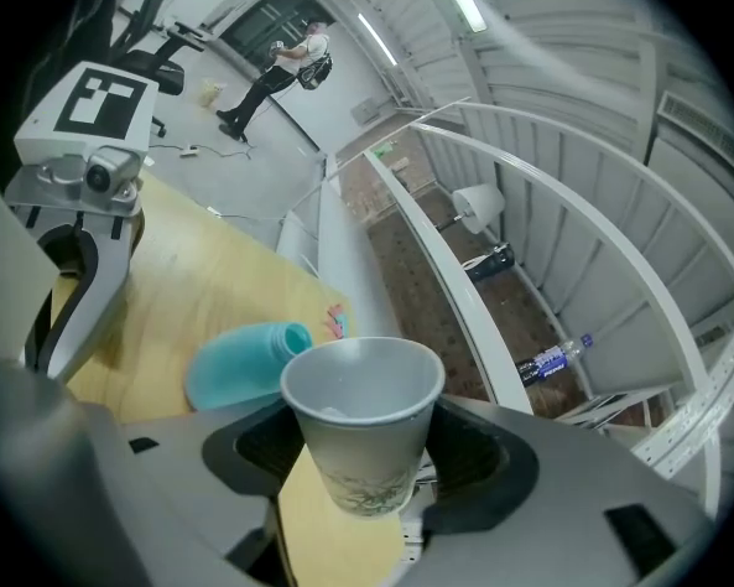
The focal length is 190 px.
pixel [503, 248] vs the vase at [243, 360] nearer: the vase at [243, 360]
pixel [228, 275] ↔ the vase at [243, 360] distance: 17.9 cm
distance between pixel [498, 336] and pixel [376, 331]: 58.2 cm
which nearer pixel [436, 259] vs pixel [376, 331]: pixel [436, 259]
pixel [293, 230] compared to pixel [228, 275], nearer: pixel [228, 275]
